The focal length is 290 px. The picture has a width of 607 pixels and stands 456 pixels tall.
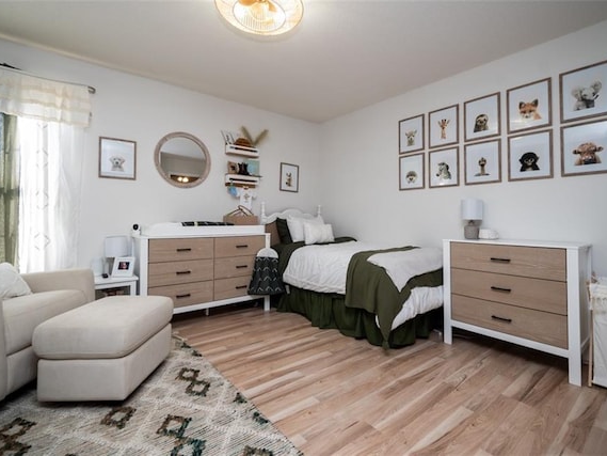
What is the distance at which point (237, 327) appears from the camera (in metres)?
2.76

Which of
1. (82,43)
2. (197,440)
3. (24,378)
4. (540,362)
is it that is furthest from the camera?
(82,43)

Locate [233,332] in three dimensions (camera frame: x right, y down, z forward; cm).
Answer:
(-62, 92, 263)

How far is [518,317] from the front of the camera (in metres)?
2.02

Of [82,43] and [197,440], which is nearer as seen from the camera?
[197,440]

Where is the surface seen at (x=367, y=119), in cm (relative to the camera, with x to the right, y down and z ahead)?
(83, -140, 378)

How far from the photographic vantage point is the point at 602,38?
2.07m

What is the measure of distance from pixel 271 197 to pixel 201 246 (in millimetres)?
1404

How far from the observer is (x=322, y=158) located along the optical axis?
445cm

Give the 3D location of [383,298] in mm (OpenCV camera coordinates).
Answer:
(603, 528, 2197)

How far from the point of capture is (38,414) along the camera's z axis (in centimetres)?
151

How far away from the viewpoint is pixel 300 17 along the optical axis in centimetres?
183

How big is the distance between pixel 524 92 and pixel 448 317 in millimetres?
1995

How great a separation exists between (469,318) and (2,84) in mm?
4073

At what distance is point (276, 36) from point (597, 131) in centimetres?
248

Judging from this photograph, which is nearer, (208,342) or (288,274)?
(208,342)

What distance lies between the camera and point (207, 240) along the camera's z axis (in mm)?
2879

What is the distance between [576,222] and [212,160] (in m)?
3.49

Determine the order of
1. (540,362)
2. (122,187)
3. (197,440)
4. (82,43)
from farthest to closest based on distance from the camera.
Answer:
(122,187) > (82,43) > (540,362) > (197,440)

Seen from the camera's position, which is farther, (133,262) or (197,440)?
(133,262)

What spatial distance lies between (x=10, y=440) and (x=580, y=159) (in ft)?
12.3

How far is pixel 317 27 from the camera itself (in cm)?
219

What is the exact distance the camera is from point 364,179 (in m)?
3.83
